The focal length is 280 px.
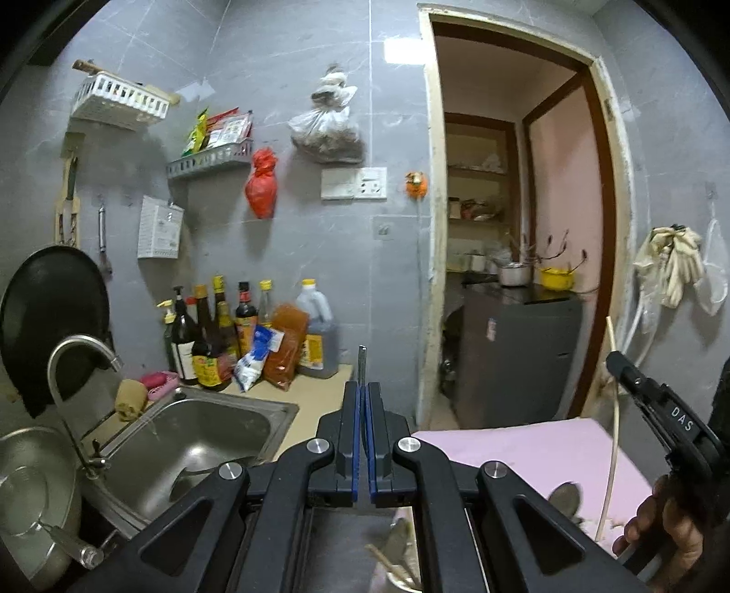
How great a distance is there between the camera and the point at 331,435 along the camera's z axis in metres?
0.085

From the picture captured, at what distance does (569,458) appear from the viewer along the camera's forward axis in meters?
0.378

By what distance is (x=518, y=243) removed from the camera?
5.774ft

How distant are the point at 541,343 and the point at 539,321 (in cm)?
11.1

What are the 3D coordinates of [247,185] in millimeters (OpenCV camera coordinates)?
(-301, -350, 642)

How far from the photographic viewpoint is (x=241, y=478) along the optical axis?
6.1 centimetres

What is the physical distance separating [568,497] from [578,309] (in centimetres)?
113.3

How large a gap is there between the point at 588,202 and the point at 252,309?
1550mm

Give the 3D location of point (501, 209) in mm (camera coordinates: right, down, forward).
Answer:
(1063, -822, 1827)

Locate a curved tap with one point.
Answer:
(53, 369)

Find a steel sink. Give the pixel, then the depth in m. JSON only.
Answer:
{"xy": [273, 411], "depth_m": 0.574}

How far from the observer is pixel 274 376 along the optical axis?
672 millimetres

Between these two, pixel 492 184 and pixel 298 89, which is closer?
pixel 298 89

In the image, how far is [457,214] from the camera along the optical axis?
1.862 m

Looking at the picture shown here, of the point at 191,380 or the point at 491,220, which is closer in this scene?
the point at 191,380

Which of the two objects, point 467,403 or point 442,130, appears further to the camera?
point 467,403

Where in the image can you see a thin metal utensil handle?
(362, 360)

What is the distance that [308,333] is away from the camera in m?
0.695

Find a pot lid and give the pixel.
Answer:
(32, 478)

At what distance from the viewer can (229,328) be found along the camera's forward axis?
71.7 cm

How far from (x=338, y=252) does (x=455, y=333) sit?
123.4 cm

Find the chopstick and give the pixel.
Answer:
(614, 444)

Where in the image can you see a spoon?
(565, 497)
